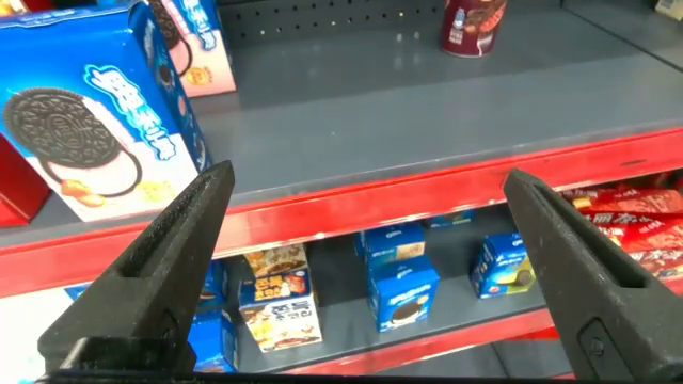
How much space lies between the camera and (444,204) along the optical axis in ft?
0.990

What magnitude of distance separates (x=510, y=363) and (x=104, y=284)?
1.012m

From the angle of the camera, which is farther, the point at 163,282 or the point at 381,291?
the point at 381,291

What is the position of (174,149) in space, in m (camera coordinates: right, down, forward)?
(-0.114, -0.034, 0.239)

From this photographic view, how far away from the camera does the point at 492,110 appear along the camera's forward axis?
0.331 m

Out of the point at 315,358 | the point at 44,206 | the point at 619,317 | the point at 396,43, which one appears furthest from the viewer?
the point at 315,358

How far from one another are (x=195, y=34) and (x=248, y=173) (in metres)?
0.164

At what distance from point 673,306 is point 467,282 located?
1.993 ft

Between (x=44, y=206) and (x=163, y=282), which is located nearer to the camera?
(x=163, y=282)

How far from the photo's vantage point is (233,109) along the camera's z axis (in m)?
0.355

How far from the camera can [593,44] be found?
0.411 meters

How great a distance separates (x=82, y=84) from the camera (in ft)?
0.646

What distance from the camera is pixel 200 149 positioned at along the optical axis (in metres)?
0.279

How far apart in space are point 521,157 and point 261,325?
1.369ft

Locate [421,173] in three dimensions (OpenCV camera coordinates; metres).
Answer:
(0.067, -0.021, 0.288)

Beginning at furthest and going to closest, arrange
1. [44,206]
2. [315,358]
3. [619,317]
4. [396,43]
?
[315,358] → [396,43] → [44,206] → [619,317]

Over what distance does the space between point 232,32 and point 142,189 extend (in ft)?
0.895

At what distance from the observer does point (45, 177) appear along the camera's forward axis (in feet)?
0.757

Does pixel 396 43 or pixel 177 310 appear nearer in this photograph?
pixel 177 310

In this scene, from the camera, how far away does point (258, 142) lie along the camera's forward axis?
0.315 meters

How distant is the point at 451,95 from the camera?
13.88 inches

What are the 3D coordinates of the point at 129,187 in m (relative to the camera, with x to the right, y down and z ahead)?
(-0.152, -0.009, 0.250)

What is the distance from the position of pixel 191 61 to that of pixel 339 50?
0.565 ft
